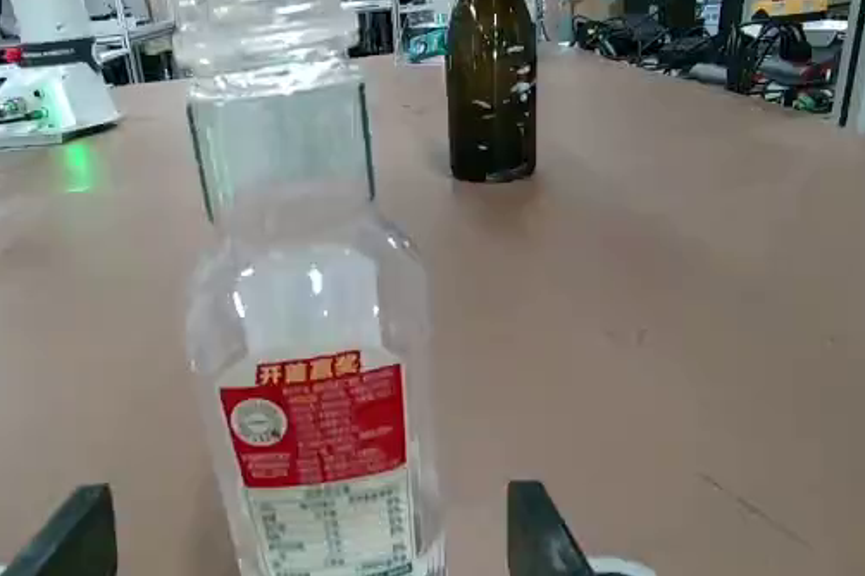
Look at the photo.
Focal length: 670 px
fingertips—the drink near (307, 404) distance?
~2 centimetres
